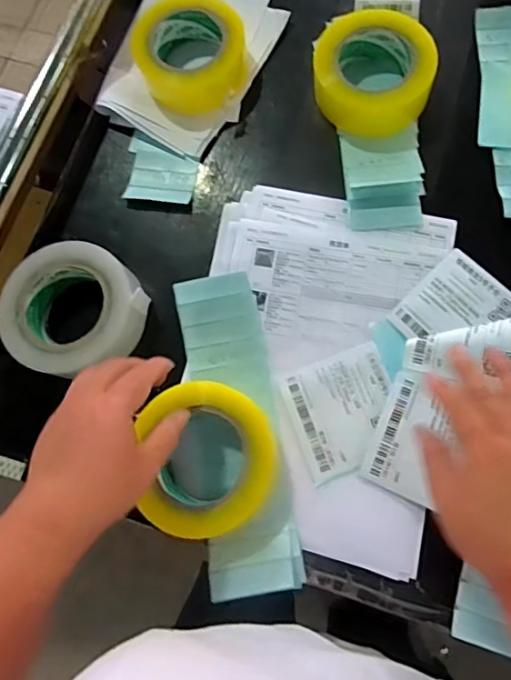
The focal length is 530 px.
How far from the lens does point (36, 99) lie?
20.19 inches

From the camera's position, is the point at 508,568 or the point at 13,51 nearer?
the point at 508,568

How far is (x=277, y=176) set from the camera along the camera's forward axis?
1.795ft

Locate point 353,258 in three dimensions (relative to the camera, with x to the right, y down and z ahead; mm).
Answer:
(98, -82, 514)

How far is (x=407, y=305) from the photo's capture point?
49.7cm

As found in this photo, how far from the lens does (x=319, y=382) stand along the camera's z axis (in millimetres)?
495

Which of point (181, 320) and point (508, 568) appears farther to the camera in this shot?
point (181, 320)

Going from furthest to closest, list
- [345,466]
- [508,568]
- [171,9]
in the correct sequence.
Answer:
1. [171,9]
2. [345,466]
3. [508,568]

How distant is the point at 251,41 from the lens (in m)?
0.577

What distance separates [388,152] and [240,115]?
169 mm

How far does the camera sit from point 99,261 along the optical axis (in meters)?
0.497

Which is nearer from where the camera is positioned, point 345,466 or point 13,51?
point 345,466

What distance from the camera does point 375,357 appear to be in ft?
1.620

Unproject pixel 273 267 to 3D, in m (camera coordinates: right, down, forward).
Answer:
(0.018, -0.073, 0.521)

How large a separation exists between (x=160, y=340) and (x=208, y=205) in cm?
15.0

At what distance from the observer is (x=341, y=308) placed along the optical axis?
0.508m

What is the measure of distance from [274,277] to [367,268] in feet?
0.306

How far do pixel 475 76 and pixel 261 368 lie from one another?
0.393 m

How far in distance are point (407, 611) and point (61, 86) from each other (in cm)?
60.6

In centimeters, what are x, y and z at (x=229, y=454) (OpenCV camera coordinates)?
(-2.3, 10.4, 50.3)

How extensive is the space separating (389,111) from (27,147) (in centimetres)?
37.2

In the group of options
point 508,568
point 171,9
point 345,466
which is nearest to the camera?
point 508,568

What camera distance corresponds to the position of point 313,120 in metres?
0.558
